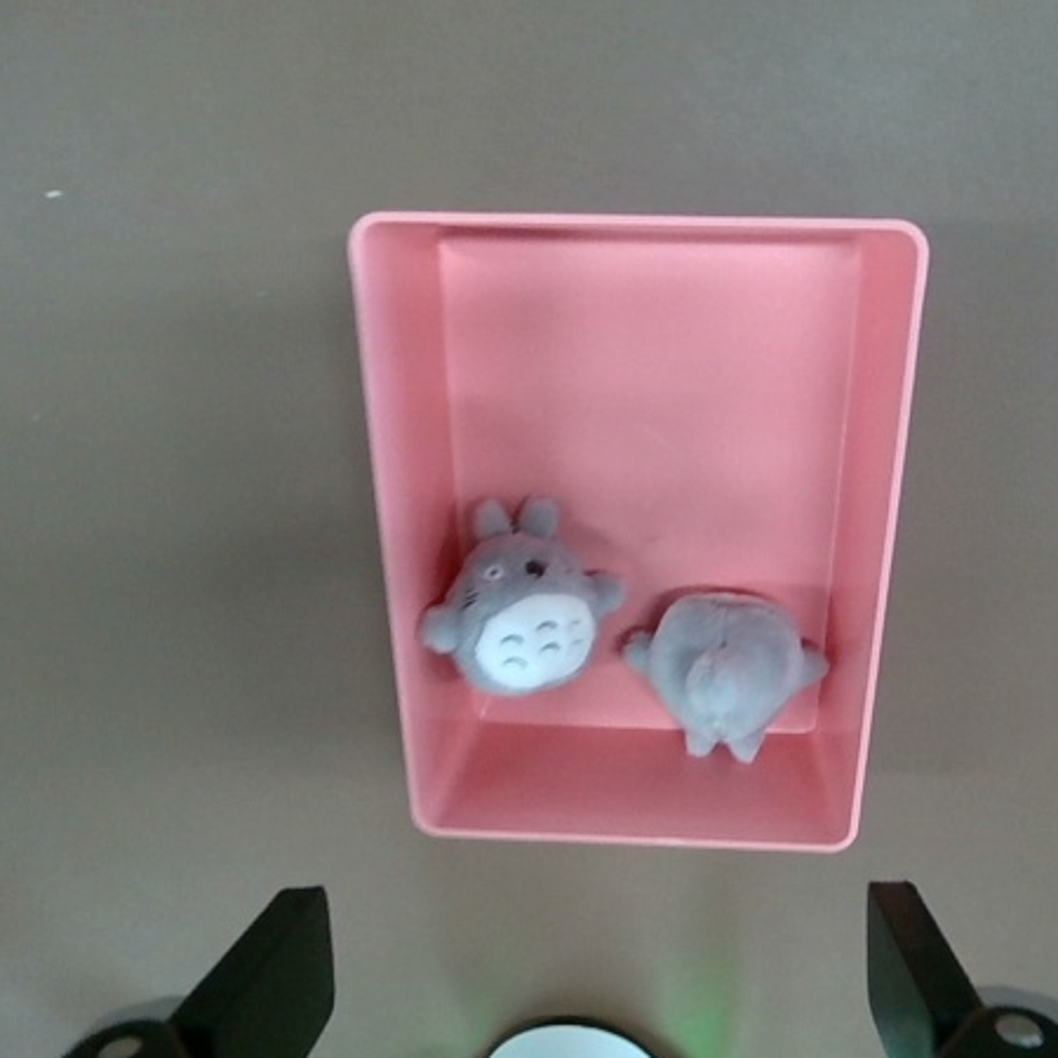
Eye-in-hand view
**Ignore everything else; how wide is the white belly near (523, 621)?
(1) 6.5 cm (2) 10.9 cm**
1

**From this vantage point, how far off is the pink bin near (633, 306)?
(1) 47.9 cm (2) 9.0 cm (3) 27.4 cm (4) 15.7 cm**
1

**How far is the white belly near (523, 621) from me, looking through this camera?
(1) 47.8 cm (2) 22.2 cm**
1

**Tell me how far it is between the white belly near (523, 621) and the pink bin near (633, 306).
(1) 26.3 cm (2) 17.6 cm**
2

